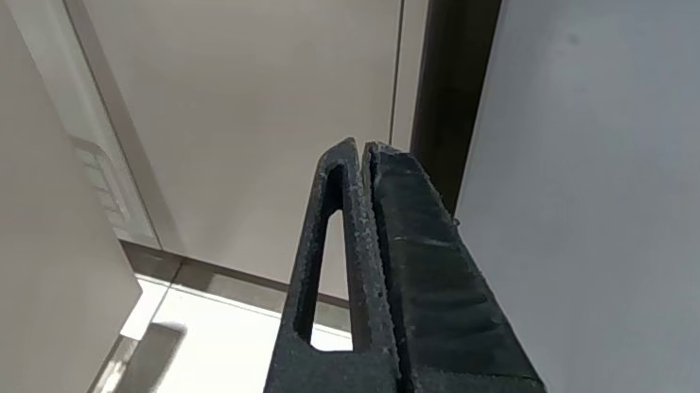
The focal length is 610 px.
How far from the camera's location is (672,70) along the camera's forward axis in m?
0.388

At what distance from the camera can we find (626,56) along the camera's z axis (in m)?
0.392

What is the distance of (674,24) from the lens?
0.368m

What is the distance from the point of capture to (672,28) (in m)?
0.370
